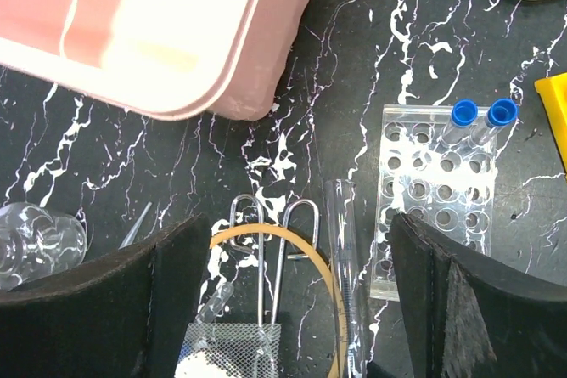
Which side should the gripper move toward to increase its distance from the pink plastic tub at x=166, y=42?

right

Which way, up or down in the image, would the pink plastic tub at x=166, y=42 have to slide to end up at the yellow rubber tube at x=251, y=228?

down

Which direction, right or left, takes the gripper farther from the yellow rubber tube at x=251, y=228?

right

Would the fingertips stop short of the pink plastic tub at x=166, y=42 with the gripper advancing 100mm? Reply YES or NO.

YES

